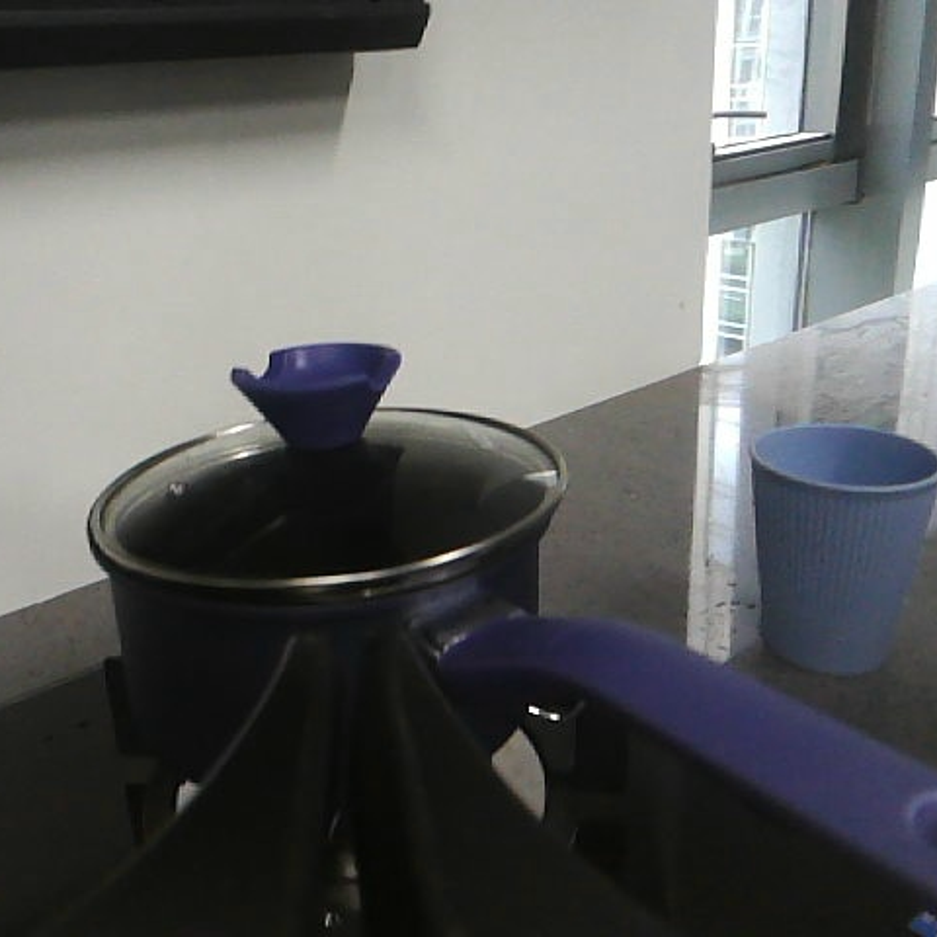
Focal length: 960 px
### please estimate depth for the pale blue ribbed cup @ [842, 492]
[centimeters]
It's about 42.0 cm away.

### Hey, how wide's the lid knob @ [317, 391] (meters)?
Something like 0.046 m.

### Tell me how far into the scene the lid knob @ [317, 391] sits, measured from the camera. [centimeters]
Around 31.1 cm.

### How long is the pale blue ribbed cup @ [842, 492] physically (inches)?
Looks like 4.8 in.

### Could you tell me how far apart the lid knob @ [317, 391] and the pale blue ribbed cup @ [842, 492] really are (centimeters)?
It comes to 25.2 cm.

